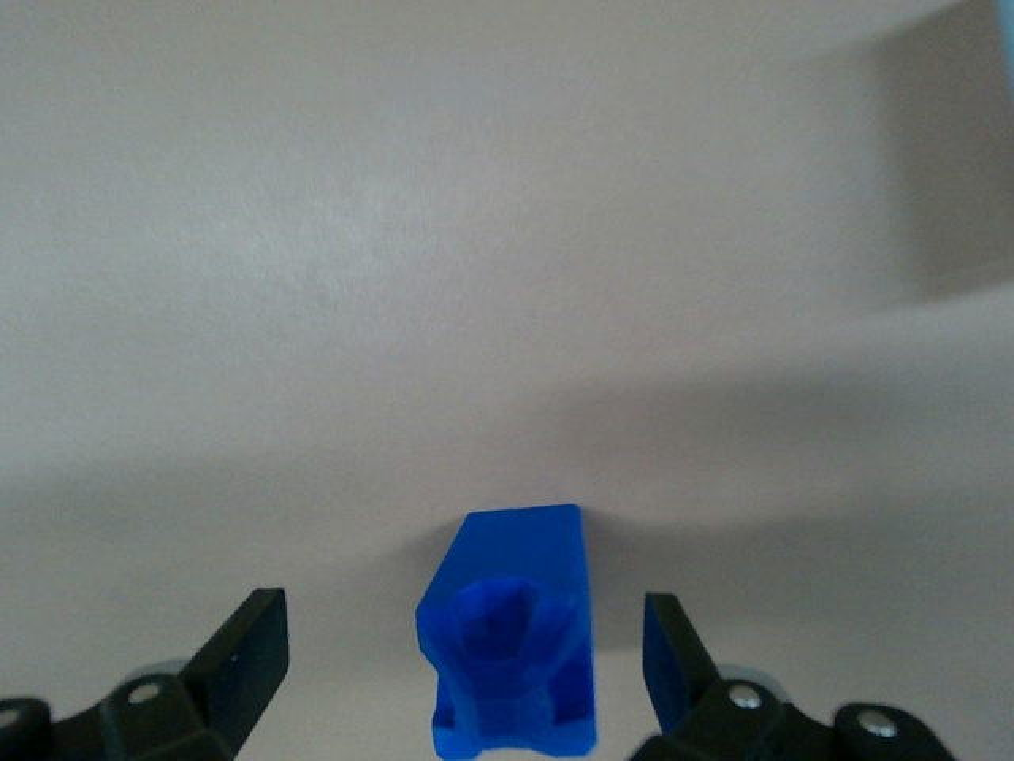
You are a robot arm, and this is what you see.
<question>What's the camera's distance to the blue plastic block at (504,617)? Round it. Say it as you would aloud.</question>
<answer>Seven inches</answer>
